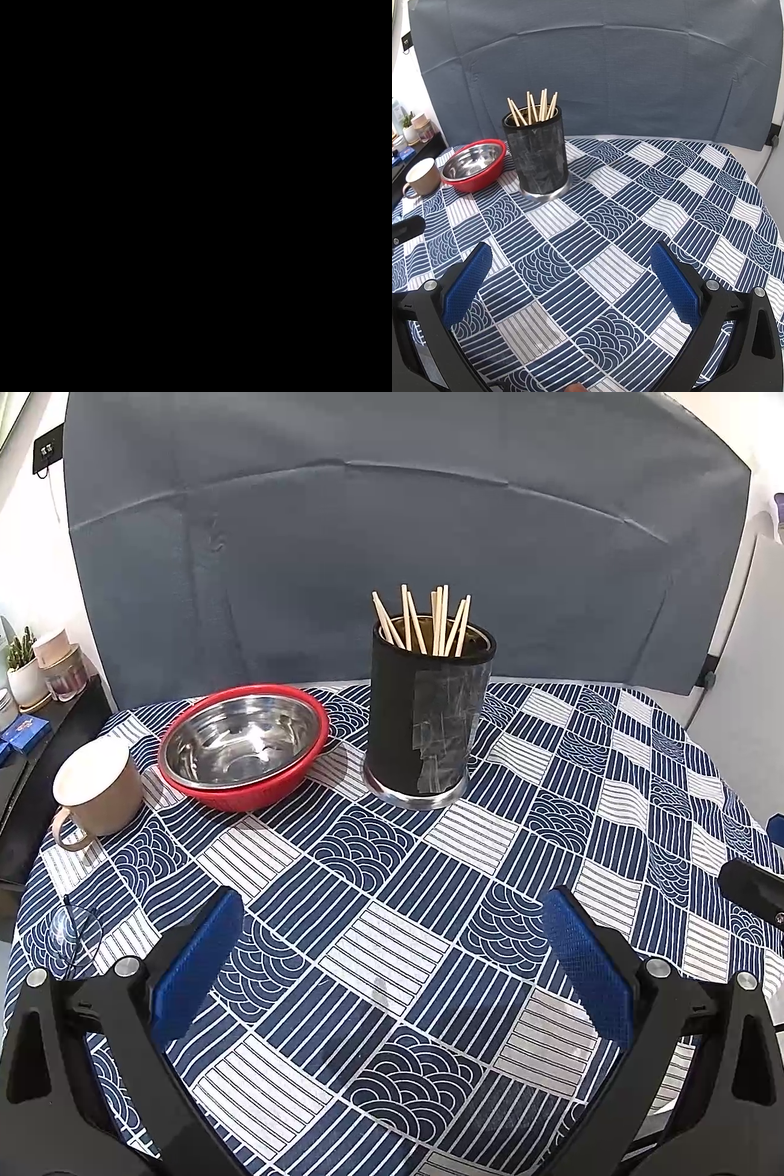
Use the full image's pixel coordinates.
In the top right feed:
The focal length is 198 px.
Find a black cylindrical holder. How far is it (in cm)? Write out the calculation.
Pixel: (539, 160)
Edge pixels: (512, 158), (565, 152)
Span in pixels = sqrt((565 - 512)^2 + (158 - 152)^2) = 53 px
Real span ≈ 9.6 cm
Distance = focal length * real span / span in pixels = 198 * 9.6 / 53 = 35.9 cm
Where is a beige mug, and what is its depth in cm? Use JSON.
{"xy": [423, 176], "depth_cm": 40.3}
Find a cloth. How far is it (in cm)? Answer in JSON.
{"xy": [633, 231], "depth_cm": 32.0}
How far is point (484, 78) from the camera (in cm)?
45.7
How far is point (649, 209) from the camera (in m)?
0.35
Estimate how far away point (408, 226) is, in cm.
12.2
